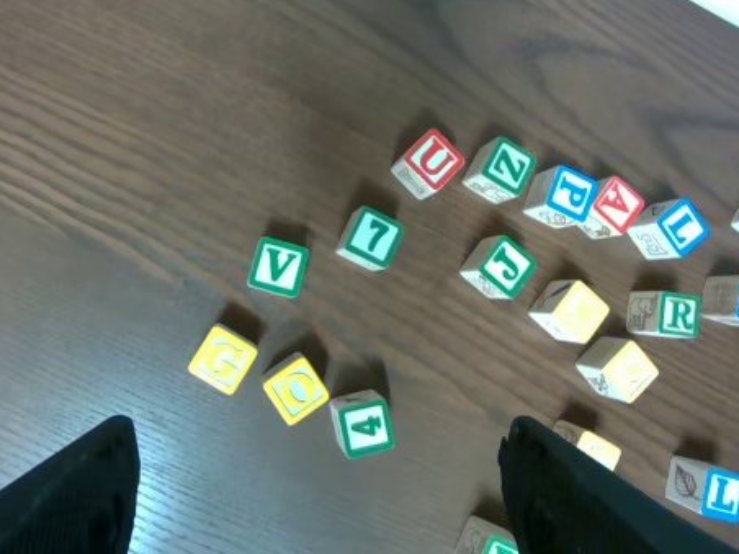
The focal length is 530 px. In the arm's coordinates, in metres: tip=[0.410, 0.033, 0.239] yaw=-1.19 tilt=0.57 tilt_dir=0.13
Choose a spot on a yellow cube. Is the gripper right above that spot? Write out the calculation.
Yellow cube: pixel (226, 355)
Spot straight below the gripper: (252, 352)
Error right in the picture ≈ -0.015 m
Error up in the picture ≈ -0.002 m
Picture right, in the arm's axes = (cos(yaw), sin(yaw)) = (cos(-1.19), sin(-1.19)) = (0.372, -0.928)
Picture up, in the arm's axes = (-sin(yaw), cos(yaw)) = (0.928, 0.372)
Move = error right * picture right + error up * picture up = -0.015 * (0.372, -0.928) + (-0.002) * (0.928, 0.372) = (-0.007, 0.013) m
Goal = tip + move = (0.410, 0.033) + (-0.007, 0.013) = (0.403, 0.046) m
Length of the move = sqrt((-0.007)^2 + 0.013^2) = 0.015 m
Lined up (within 0.02 m)? 0.015 < 0.02, so yes
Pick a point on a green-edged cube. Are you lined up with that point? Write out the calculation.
Green-edged cube: pixel (282, 259)
Spot straight below the gripper: (252, 352)
Error right in the picture ≈ 0.016 m
Error up in the picture ≈ 0.055 m
Picture right, in the arm's axes = (cos(yaw), sin(yaw)) = (cos(-1.19), sin(-1.19)) = (0.372, -0.928)
Picture up, in the arm's axes = (-sin(yaw), cos(yaw)) = (0.928, 0.372)
Move = error right * picture right + error up * picture up = 0.016 * (0.372, -0.928) + 0.055 * (0.928, 0.372) = (0.057, 0.006) m
Goal = tip + move = (0.410, 0.033) + (0.057, 0.006) = (0.467, 0.039) m
Length of the move = sqrt(0.057^2 + 0.006^2) = 0.057 m
Lined up (within 0.02 m)? 0.057 >= 0.02, so no
